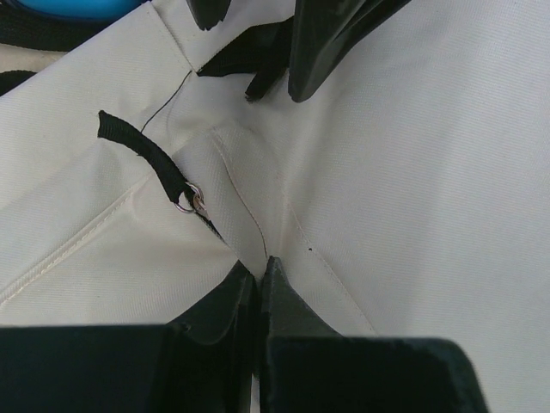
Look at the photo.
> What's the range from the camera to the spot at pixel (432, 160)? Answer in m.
Approximately 0.159 meters.
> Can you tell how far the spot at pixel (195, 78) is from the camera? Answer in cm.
Approximately 16.5 centimeters.
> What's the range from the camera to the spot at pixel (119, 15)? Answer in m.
Approximately 0.183 meters.
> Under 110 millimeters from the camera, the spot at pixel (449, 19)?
No.
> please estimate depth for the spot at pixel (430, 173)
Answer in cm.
Approximately 16.0 centimeters.
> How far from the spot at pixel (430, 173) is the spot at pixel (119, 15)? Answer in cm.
Approximately 18.6 centimeters.
